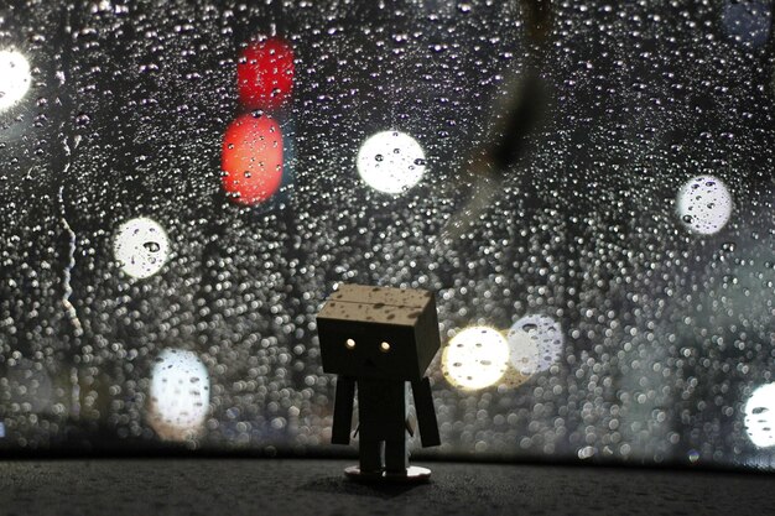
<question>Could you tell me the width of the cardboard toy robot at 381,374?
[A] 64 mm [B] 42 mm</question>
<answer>B</answer>
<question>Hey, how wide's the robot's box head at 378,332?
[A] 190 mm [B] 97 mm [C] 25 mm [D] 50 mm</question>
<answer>D</answer>
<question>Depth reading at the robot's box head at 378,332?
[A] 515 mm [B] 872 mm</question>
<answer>A</answer>
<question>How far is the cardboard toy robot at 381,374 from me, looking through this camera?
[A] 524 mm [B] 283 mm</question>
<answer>A</answer>
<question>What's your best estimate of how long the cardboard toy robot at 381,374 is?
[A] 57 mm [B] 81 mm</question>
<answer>B</answer>
